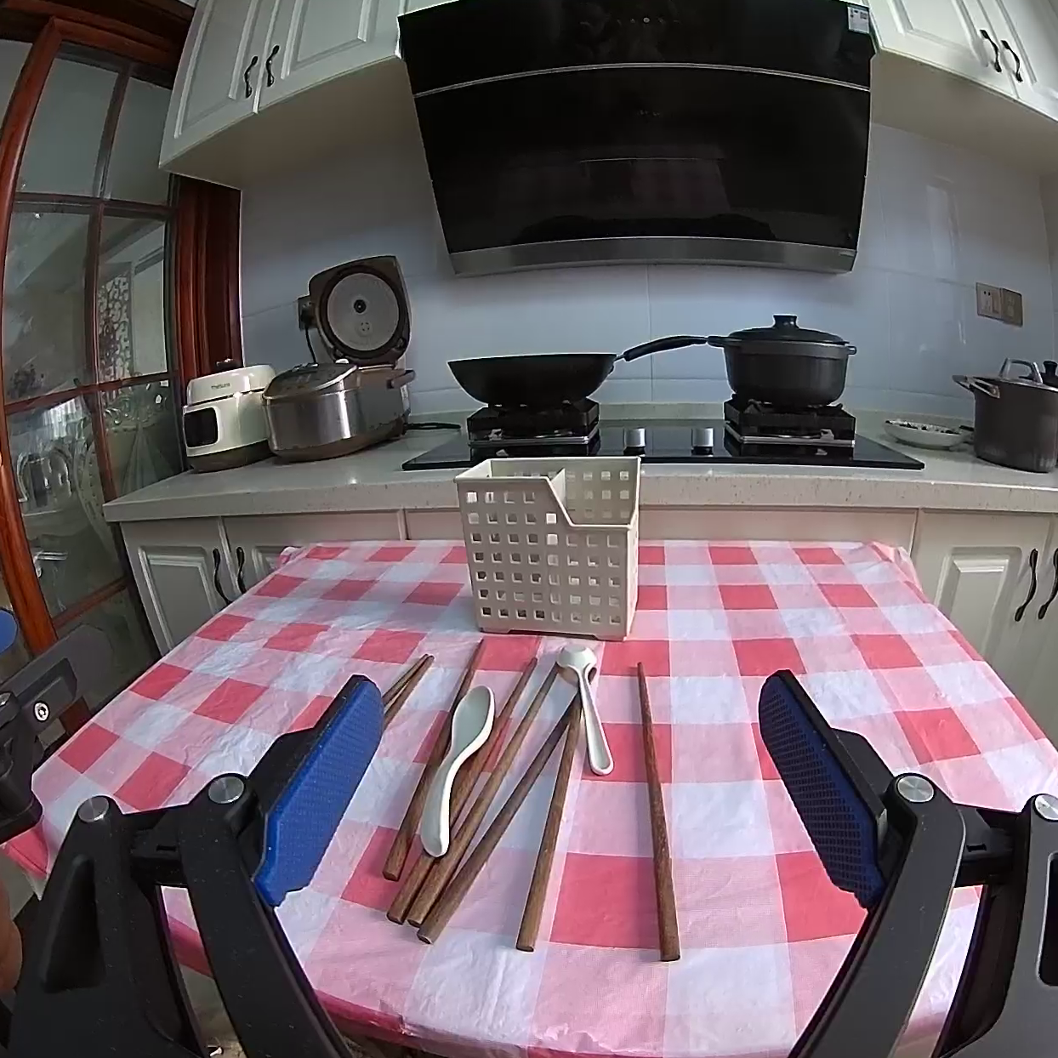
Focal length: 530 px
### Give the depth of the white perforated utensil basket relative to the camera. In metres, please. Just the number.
0.427

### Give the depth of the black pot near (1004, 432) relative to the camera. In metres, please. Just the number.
0.671

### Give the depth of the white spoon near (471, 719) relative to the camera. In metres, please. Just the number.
0.340

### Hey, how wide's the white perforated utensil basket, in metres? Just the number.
0.147

